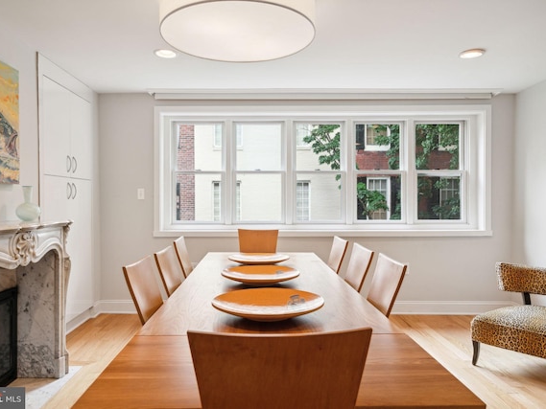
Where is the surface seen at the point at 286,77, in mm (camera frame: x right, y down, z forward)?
(119, -1139, 3474)

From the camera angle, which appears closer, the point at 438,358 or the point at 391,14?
the point at 391,14

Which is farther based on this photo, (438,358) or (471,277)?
(471,277)

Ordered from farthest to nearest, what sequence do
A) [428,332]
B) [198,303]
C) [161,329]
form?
[428,332] > [198,303] > [161,329]

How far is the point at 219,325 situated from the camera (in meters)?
1.34

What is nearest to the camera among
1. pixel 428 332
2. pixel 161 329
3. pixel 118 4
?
pixel 161 329

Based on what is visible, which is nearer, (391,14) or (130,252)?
(391,14)

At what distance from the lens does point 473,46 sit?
281cm

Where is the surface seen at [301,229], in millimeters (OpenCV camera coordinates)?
(305, 265, 4139)

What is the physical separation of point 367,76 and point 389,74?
0.18 meters

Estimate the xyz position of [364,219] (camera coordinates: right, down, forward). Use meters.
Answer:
(1.00, 0.17, 4.28)

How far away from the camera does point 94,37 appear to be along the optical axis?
2613 millimetres

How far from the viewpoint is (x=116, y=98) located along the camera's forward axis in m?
3.97

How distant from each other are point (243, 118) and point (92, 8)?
2150mm

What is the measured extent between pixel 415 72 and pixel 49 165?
10.3 feet

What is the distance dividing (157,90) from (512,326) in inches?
141

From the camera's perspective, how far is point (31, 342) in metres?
2.53

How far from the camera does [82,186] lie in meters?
3.60

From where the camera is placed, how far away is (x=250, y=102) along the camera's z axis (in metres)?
4.01

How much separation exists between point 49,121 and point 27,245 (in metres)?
1.30

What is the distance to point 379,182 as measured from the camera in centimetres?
430

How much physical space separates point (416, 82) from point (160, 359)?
3.50m

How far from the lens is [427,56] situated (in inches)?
119
